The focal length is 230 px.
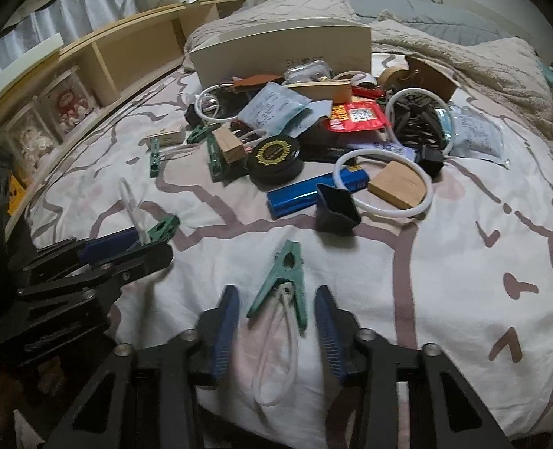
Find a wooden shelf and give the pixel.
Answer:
[108, 64]

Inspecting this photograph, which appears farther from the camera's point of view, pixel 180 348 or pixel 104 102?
pixel 104 102

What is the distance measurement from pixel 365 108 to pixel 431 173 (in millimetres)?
96

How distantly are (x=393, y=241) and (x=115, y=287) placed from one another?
0.17 metres

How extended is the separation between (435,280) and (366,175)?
96 millimetres

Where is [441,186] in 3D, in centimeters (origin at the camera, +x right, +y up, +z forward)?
(14.1, 3.4, 15.8)

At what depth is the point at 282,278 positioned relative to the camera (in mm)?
119

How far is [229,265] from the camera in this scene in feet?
0.45

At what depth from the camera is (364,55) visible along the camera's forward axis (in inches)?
11.41

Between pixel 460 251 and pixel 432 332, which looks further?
pixel 460 251

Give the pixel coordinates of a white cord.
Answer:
(291,330)

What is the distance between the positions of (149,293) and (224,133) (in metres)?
0.17

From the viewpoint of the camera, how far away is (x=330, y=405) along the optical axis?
0.08 m

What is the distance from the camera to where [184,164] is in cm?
23.4

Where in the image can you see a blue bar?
(313, 193)

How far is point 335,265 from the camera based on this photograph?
129mm

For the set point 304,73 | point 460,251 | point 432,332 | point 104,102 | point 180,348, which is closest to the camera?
point 180,348

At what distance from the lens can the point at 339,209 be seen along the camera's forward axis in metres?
0.13

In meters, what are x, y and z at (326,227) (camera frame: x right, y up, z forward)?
(0.032, -0.002, 0.145)

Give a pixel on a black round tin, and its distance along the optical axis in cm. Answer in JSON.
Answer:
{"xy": [275, 154], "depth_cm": 19.1}

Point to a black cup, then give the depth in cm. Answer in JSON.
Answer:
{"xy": [337, 210], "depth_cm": 13.3}

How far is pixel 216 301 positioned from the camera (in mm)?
121
